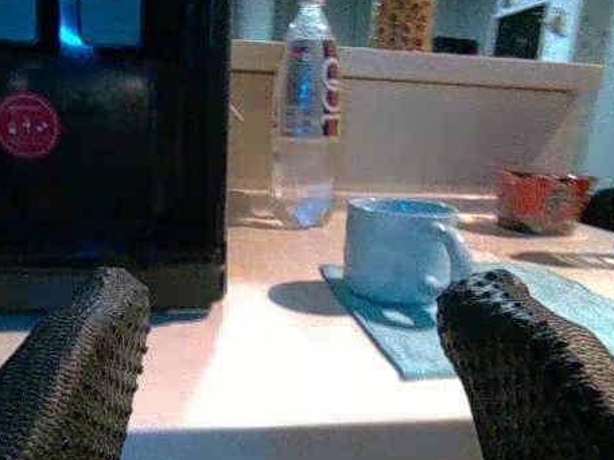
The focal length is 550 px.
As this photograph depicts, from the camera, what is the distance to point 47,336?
7.1cm

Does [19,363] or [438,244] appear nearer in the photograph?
[19,363]

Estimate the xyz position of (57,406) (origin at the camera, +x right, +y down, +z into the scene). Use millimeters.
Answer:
(-29, 21, 61)

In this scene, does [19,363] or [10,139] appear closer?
[19,363]

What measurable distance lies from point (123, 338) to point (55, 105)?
12.36 inches

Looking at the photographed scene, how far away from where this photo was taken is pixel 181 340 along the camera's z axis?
0.999ft

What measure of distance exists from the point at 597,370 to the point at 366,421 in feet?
0.59

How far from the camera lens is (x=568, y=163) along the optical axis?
0.87 m

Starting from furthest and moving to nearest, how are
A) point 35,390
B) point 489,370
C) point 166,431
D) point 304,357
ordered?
point 304,357
point 166,431
point 489,370
point 35,390

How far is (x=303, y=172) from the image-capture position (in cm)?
59.6

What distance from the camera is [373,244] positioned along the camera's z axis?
383 millimetres

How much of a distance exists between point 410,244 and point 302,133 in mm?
249

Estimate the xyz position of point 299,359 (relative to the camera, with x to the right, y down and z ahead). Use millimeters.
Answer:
(-4, 71, 294)

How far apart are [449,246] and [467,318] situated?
28.4 cm

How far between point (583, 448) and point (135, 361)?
0.217 feet

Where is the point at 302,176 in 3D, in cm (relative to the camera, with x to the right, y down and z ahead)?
(-0.6, -5.7, 59.7)

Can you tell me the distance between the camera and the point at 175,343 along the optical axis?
0.30 meters

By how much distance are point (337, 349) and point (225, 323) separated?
74 mm

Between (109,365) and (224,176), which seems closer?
(109,365)

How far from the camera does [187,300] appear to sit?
0.35 metres

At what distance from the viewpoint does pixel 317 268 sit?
0.47 metres

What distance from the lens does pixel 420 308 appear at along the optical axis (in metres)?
0.37

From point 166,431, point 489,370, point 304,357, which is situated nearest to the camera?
point 489,370
